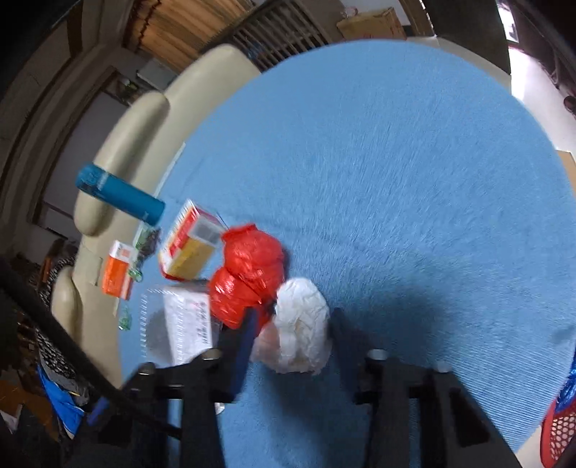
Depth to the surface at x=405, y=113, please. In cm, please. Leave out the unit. 15.5
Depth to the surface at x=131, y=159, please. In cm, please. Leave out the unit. 50.7
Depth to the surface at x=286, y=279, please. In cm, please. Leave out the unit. 16.9
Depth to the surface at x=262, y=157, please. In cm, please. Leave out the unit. 25.5
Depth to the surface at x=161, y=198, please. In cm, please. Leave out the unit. 48.6
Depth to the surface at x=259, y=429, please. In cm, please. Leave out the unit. 13.3
